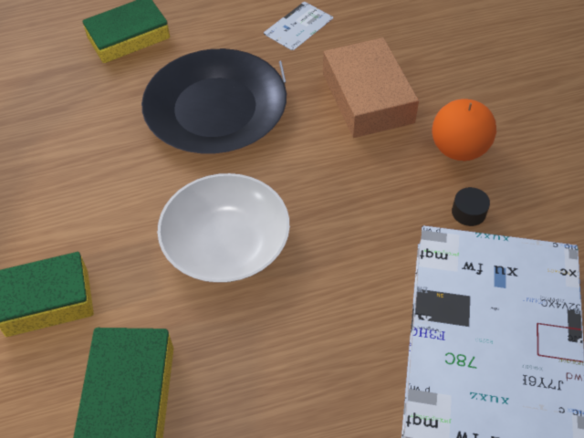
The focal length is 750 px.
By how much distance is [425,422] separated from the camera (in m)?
0.666

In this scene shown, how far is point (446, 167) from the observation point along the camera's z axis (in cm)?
87.8

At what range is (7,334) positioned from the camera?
751mm

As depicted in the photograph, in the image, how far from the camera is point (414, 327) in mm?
720

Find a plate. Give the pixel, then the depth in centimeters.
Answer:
[213,100], 94.1 centimeters

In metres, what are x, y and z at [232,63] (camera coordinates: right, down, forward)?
(-0.077, -0.201, 0.967)

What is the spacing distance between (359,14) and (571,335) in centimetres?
53.4

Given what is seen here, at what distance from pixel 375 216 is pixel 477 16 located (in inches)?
14.45

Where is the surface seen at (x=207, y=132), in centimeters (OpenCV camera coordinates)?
(-10.3, -10.5, 90.9)

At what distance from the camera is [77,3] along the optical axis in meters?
1.063

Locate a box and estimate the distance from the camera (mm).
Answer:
(370, 88), 899 mm

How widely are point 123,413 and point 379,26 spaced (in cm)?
62.3

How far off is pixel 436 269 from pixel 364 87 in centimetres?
25.8

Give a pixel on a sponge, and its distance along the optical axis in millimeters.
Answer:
[126, 29], 983 millimeters

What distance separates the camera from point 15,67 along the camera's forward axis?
0.989 metres

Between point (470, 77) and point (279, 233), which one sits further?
point (470, 77)

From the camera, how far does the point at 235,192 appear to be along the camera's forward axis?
84.1cm

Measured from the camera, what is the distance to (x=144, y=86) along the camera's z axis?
0.964 m

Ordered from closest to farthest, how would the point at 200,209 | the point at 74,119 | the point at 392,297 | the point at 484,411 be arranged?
the point at 484,411
the point at 392,297
the point at 200,209
the point at 74,119

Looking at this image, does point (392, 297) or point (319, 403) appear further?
point (392, 297)
